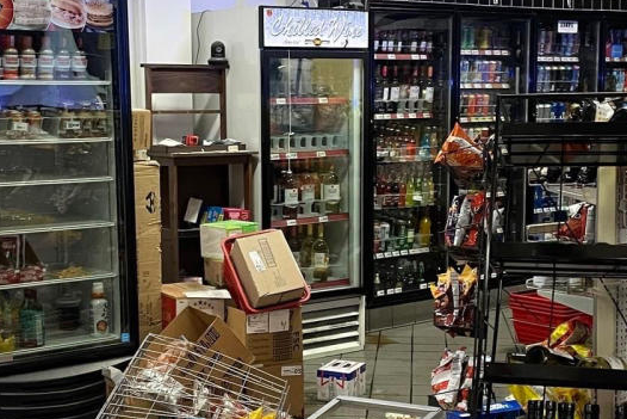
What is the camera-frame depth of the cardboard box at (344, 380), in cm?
592.2
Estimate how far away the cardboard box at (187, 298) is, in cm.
585.2
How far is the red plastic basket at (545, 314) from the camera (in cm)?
464.8
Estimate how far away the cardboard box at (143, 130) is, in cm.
596.1
